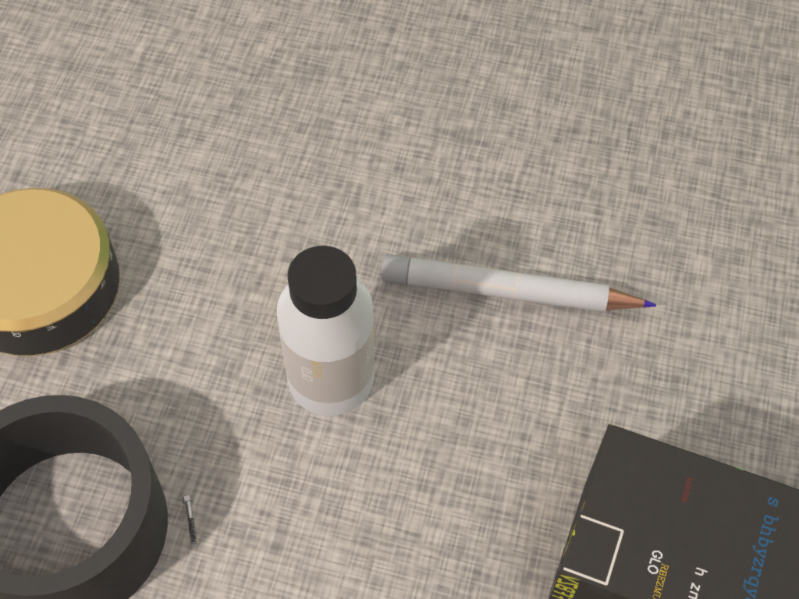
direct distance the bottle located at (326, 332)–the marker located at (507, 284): 128 mm
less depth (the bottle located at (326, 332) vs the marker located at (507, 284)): the bottle
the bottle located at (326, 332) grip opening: 43 mm
